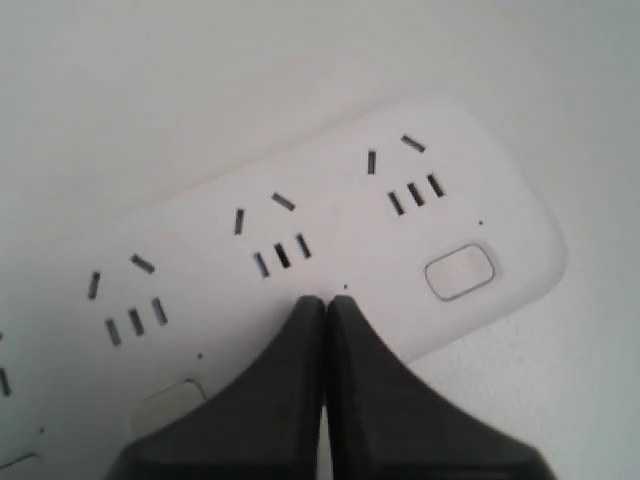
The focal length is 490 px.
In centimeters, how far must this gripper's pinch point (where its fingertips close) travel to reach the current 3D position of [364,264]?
3.2

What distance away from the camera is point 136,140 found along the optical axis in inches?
6.62

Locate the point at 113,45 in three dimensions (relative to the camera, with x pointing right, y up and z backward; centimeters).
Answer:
(-7.4, 6.3, -17.8)

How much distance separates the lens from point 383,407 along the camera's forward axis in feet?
0.227

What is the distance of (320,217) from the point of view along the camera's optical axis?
14.5cm

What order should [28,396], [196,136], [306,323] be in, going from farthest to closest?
[196,136] > [28,396] > [306,323]

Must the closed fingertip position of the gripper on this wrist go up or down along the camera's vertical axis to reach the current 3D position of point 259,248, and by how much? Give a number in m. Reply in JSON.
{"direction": "up", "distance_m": 0.026}

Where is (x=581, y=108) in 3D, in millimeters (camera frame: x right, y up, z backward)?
(91, 39, -172)

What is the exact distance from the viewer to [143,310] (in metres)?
0.136

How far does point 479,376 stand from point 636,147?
0.095 m

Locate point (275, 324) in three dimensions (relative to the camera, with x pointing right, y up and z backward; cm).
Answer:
(-1.2, -2.9, -13.5)

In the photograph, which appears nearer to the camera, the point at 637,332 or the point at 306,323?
the point at 306,323

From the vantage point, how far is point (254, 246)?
0.142 m

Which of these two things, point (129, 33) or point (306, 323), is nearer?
point (306, 323)

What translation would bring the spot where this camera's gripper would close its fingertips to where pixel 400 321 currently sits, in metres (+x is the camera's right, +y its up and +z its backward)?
(0.021, 0.005, -0.018)

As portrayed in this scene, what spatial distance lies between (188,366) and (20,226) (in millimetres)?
76

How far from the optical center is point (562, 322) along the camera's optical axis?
150 mm

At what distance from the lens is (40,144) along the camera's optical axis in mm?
168

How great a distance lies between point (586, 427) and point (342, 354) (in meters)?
0.097

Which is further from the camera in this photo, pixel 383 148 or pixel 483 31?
pixel 483 31

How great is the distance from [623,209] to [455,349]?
0.240 ft

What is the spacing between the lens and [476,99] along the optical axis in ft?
0.560

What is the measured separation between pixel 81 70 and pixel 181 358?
0.361 ft

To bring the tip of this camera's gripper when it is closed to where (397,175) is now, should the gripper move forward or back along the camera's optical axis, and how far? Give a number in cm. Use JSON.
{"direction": "forward", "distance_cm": 3.0}

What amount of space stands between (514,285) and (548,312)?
0.060 feet

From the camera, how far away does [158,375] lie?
5.18 inches

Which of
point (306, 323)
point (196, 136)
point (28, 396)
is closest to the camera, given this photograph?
point (306, 323)
